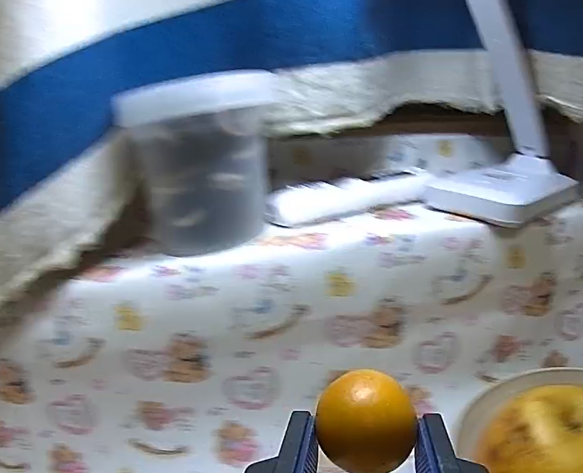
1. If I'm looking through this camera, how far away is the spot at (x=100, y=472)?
Estimated at 26.7 centimetres.
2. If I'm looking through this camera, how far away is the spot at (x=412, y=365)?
Estimated at 29.8 centimetres.
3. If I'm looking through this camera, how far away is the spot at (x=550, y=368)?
Estimated at 29.1 centimetres.
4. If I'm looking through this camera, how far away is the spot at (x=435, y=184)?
Estimated at 31.6 centimetres.
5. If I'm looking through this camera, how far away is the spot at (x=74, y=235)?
Estimated at 24.6 centimetres.
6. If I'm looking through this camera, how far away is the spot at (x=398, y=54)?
Estimated at 34.6 centimetres.
